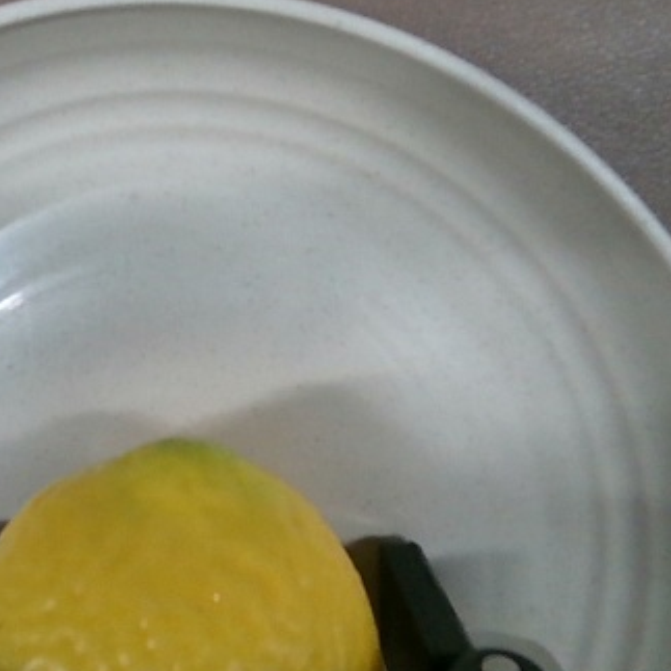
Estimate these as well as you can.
**Question:** How much do the fingers need to go left or right to get in line with the lemon?
**Answer:** 4 millimeters to the right.

**Question:** Across and up/down, how far is the plate at (x=92, y=223) from where the TCP is pointing?
**Answer:** 12 millimeters to the left / 70 millimeters up.

**Question:** please estimate depth for the plate at (x=92, y=223)
**Answer:** 143 millimeters.

